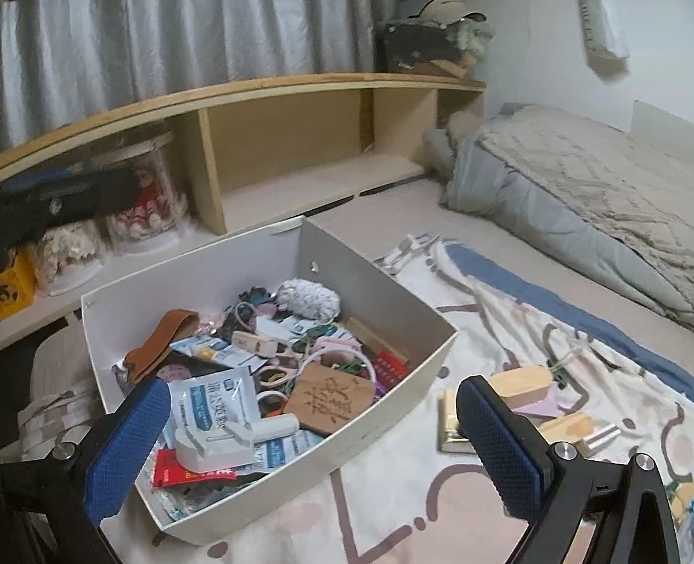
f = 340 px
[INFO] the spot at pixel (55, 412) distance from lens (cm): 26.5
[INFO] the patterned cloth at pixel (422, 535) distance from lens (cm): 23.7
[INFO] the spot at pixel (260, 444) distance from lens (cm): 25.9
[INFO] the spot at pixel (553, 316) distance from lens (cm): 45.3
